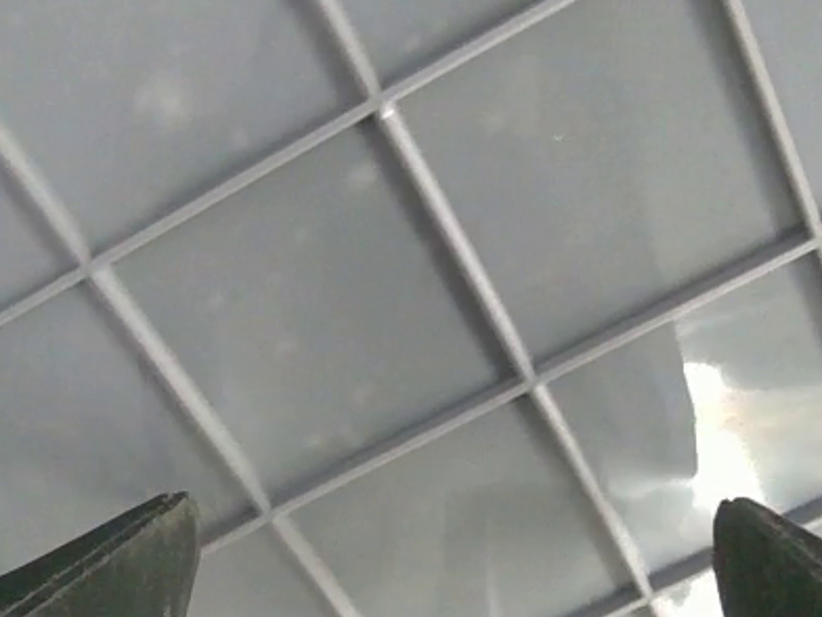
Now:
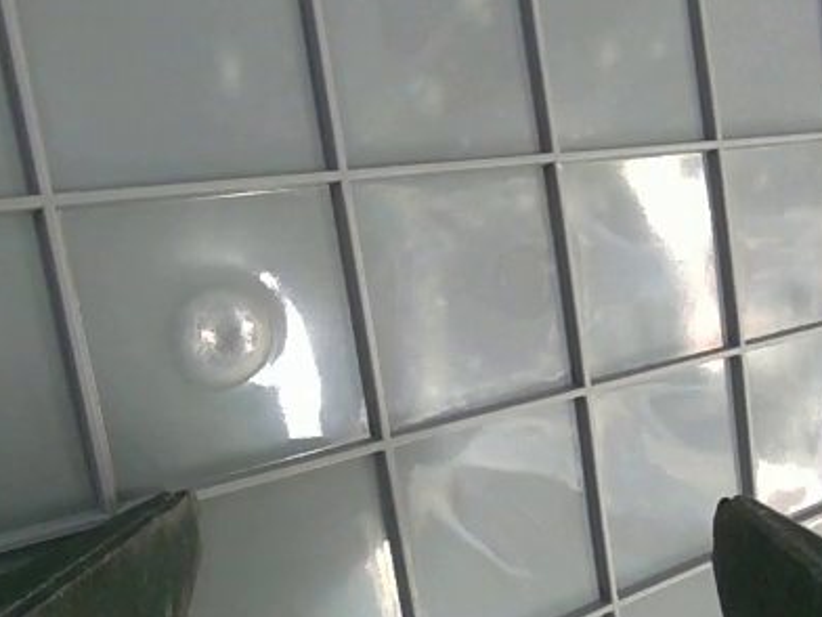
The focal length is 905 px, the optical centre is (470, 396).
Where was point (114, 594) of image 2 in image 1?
on the gripper
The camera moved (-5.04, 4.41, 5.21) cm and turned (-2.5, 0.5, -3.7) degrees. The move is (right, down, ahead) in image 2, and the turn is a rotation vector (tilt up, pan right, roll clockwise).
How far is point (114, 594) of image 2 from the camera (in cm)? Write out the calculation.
In image 1: it moves with the camera, so can't triangulate
Estimated depth ≈ 11.4 cm
